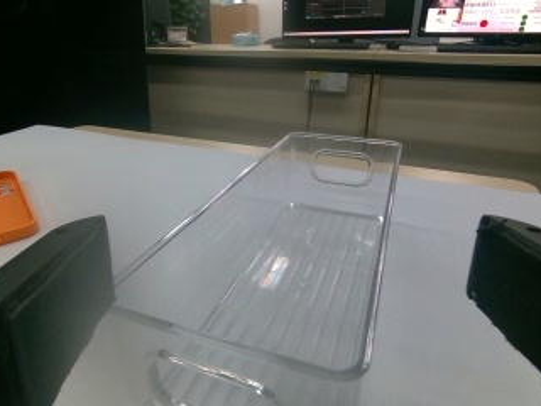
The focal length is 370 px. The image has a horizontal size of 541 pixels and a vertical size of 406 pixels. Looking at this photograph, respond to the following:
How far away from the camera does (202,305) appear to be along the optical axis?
21.7 cm

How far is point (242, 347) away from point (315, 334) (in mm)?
115

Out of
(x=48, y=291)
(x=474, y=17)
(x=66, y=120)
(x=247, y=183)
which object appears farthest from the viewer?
(x=474, y=17)

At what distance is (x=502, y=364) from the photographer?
200 millimetres

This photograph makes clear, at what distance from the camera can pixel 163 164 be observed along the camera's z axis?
0.47 m

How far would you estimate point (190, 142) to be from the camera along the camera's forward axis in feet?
2.12

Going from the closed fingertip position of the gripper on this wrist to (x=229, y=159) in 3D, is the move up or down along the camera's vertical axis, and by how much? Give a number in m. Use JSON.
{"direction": "up", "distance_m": 0.063}

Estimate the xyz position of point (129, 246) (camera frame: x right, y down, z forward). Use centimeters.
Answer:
(-11.7, 3.6, 30.0)

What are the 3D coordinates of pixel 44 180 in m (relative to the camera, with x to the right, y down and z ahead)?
(-0.271, -0.027, 0.428)

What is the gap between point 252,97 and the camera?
1.61 meters

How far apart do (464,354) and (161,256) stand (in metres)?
0.17

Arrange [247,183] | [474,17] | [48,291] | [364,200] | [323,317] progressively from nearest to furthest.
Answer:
[48,291]
[323,317]
[247,183]
[364,200]
[474,17]

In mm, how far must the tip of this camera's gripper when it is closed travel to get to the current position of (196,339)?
48

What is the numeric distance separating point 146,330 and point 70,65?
1344 mm

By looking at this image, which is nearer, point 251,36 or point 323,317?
point 323,317

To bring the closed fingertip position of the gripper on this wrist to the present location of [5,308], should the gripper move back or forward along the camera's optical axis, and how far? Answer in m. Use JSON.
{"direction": "back", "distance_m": 0.059}

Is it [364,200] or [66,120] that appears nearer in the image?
[364,200]

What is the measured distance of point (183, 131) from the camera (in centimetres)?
179.6

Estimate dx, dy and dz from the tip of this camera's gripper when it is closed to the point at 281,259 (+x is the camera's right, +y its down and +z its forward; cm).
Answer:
(0.4, 3.7, 17.2)

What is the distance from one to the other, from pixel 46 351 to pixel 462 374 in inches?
7.91

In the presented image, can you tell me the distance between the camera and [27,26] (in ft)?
3.35

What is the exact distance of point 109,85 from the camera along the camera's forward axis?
4.414 ft

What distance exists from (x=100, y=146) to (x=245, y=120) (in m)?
1.17

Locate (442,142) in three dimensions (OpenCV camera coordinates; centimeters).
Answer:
(66.9, -23.5, 145.8)

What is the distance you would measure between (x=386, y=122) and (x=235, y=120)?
654 mm

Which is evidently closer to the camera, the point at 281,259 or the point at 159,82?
the point at 281,259

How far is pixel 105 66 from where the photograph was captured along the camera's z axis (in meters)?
1.32
